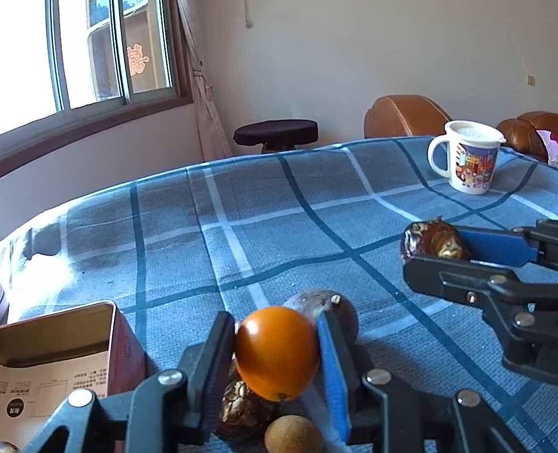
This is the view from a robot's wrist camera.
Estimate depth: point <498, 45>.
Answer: 172.9 centimetres
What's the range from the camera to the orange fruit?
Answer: 10.1 centimetres
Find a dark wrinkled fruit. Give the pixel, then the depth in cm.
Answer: <244, 410>, 12.8 centimetres
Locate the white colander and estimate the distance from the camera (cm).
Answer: Not in this picture
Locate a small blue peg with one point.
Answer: Not in frame
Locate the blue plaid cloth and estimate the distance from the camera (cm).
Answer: <284, 221>, 35.5 centimetres
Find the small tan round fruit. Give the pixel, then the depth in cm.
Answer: <294, 438>, 11.6 centimetres
